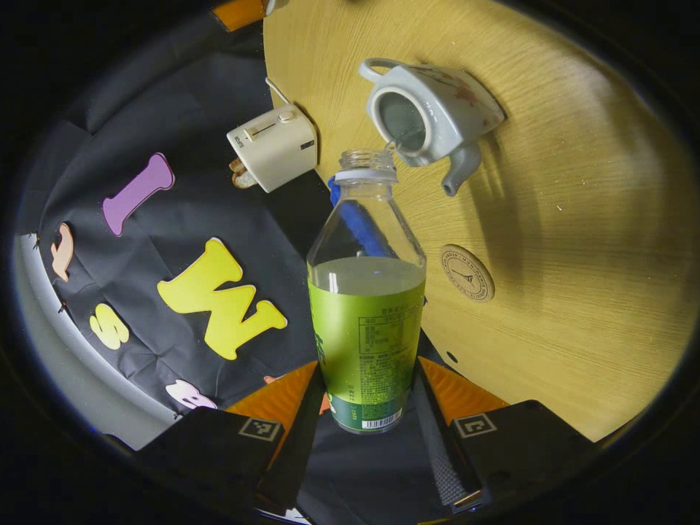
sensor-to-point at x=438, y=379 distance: 10.3 cm.
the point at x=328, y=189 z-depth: 57.6 cm.
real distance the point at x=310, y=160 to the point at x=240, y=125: 32.5 cm.
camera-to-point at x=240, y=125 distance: 50.7 cm.
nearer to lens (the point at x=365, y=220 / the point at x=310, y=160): The point at x=365, y=220.
